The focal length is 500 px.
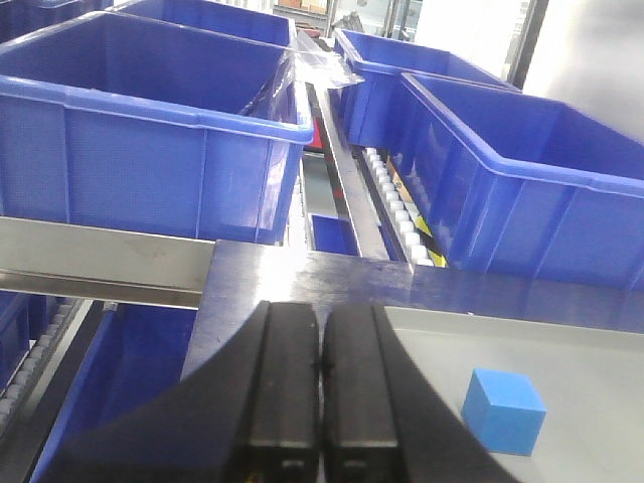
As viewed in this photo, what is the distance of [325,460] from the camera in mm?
76

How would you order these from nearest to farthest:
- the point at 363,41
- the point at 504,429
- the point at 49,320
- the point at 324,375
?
the point at 324,375 → the point at 504,429 → the point at 49,320 → the point at 363,41

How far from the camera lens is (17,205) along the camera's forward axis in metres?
0.531

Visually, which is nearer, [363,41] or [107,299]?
[107,299]

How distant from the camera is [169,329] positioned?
3.731ft

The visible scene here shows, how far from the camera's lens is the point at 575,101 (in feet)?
3.607

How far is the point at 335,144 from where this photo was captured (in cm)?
90.3

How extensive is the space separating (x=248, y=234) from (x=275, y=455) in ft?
1.611

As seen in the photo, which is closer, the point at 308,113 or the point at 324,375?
the point at 324,375

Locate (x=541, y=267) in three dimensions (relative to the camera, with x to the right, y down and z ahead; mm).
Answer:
(274, 59, 605)

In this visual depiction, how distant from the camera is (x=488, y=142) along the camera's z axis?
974mm

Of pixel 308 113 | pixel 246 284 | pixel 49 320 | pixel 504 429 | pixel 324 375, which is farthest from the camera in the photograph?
pixel 49 320

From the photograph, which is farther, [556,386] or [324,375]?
[556,386]

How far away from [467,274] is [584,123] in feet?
1.616

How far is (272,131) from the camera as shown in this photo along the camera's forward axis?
49.9cm

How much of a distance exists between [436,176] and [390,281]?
0.811ft

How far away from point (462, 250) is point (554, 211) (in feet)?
0.358

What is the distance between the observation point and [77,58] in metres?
0.747

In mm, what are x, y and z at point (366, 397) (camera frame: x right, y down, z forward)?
(9, 30, 83)

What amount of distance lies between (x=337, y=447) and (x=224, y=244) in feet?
1.530

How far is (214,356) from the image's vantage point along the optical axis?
0.094 m

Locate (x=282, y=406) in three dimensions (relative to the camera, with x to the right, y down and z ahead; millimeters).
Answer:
(-5, 31, 82)

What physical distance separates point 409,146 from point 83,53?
0.536 m
